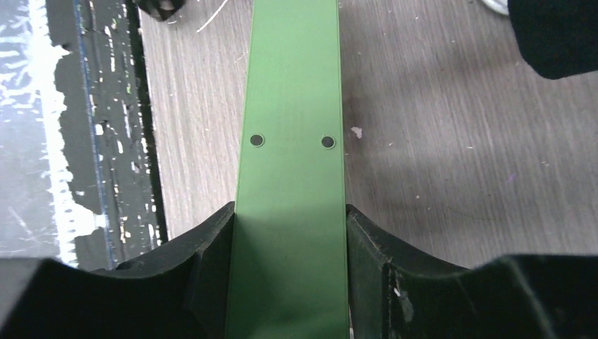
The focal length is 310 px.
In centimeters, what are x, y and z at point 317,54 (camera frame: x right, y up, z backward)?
(1.1, 6.0, -15.2)

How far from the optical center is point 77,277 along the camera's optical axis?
4.2 centimetres

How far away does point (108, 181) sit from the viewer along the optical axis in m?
0.310

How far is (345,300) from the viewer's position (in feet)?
0.377

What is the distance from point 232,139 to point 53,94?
223mm

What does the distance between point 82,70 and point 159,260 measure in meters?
0.335

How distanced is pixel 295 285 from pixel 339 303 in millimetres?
18

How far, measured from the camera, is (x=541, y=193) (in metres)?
0.207

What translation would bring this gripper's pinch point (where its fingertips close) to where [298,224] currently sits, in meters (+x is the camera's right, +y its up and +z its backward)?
(0.004, -0.003, 0.025)

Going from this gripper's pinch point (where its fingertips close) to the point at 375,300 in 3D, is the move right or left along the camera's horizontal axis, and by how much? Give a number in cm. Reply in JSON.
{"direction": "right", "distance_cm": 2.6}

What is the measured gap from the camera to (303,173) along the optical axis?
0.132 meters

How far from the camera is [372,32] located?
24.1 cm

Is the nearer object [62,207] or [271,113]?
[271,113]

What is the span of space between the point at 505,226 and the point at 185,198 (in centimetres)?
26.1

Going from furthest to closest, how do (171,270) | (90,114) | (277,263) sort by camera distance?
1. (90,114)
2. (277,263)
3. (171,270)

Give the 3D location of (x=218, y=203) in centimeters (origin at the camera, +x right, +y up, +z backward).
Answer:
(-6.9, -2.8, -27.6)

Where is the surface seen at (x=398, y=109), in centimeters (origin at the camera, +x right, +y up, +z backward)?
(8.0, 4.9, -23.5)

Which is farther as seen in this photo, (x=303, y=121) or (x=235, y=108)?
(x=235, y=108)

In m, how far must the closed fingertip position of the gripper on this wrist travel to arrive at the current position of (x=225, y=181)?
0.139

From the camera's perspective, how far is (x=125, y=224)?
30.3cm

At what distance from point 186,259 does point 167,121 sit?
0.804 feet

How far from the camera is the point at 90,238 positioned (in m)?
0.312

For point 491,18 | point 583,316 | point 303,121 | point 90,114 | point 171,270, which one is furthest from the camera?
point 90,114

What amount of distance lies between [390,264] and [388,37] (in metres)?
0.213

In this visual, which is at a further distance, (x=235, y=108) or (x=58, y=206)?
(x=58, y=206)

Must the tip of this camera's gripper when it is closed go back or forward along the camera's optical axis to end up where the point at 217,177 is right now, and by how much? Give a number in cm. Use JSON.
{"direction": "forward", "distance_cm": 12.8}

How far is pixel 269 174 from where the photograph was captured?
0.132 meters
